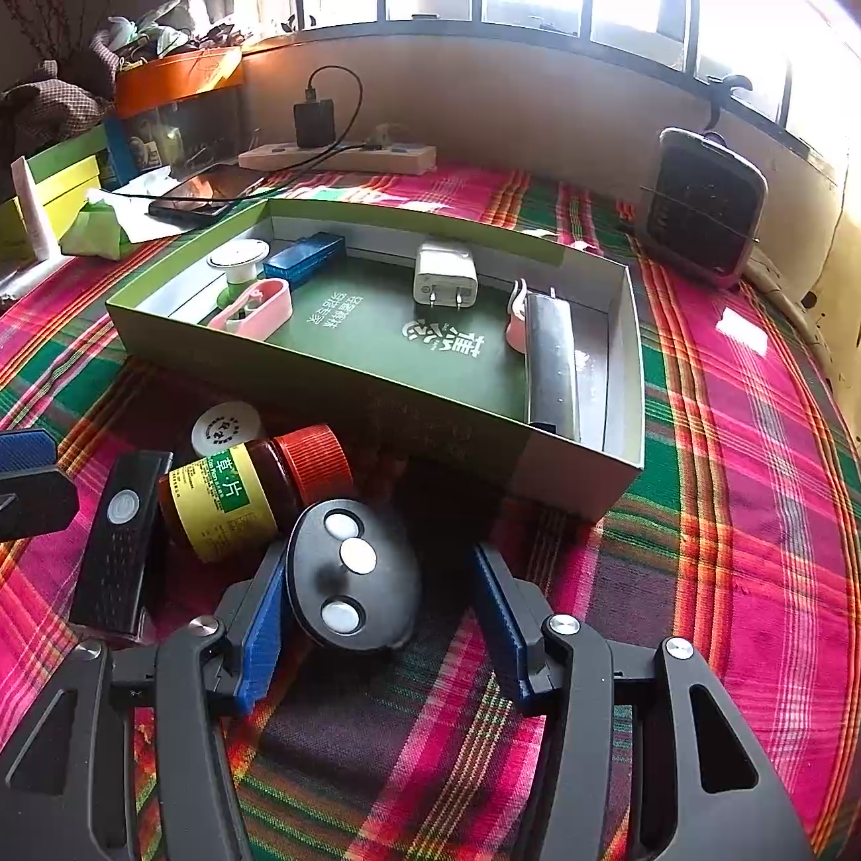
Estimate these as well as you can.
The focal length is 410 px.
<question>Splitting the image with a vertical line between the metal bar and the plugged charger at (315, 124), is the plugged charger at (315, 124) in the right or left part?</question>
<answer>left</answer>
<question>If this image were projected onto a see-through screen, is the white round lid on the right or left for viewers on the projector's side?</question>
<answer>left</answer>
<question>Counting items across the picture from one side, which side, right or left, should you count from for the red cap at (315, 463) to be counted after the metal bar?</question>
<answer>right</answer>
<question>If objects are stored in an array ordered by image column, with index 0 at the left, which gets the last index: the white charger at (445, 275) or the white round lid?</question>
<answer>the white charger</answer>
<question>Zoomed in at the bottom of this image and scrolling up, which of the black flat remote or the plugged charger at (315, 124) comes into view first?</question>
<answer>the black flat remote</answer>
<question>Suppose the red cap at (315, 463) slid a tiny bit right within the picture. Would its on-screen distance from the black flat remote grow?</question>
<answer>yes</answer>
